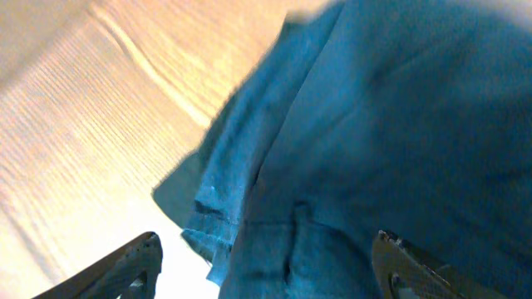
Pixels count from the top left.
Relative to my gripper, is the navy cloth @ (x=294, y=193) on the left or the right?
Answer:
Right.
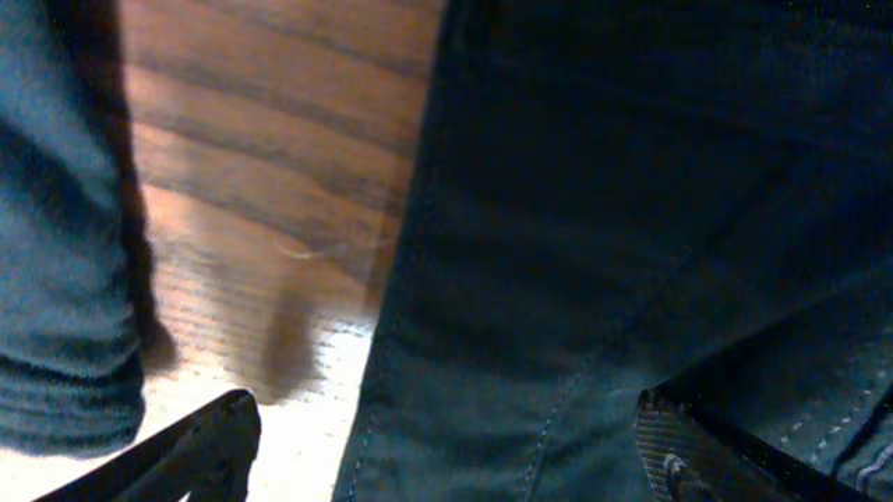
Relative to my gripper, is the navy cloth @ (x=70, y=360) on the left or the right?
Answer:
Left.
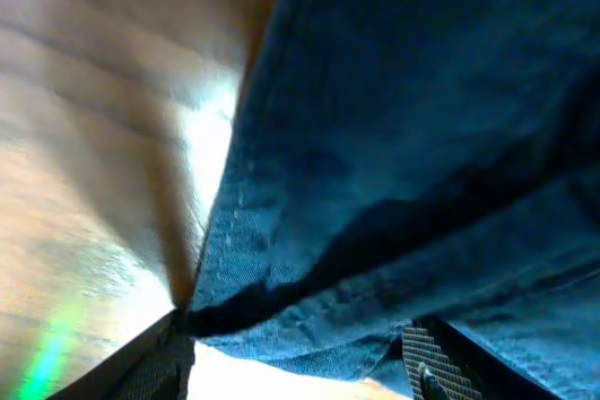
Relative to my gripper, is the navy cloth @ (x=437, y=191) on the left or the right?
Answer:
Right.
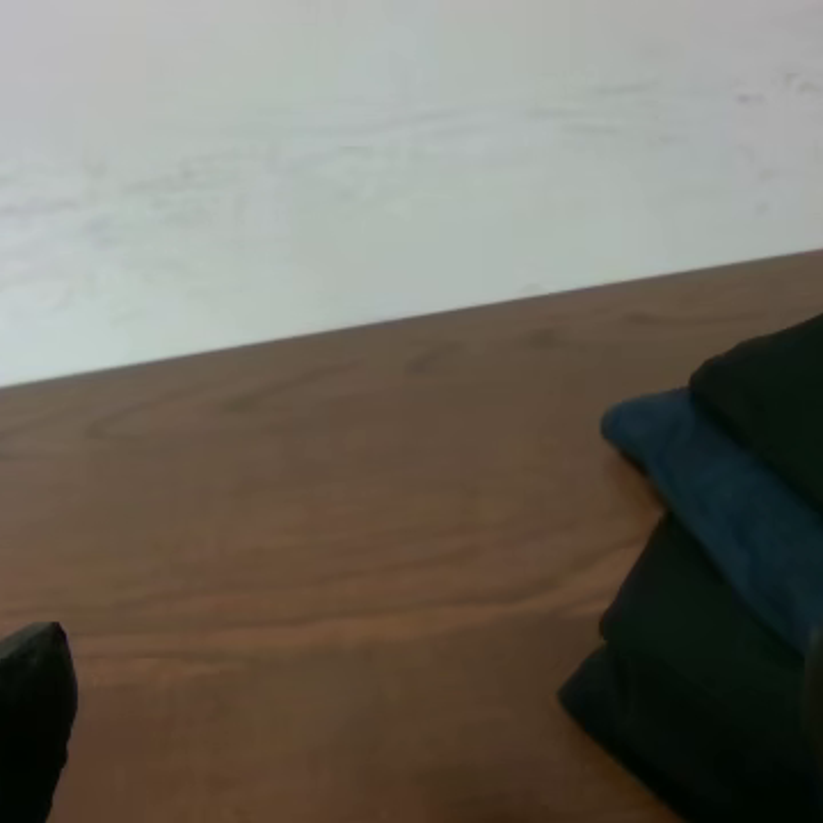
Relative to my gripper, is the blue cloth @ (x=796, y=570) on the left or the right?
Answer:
Right.
